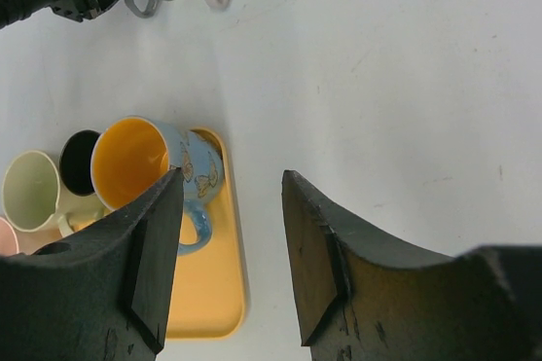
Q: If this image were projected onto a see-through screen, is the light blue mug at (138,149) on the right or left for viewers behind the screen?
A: Right.
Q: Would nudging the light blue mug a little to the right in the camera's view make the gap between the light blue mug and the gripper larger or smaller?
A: Smaller.
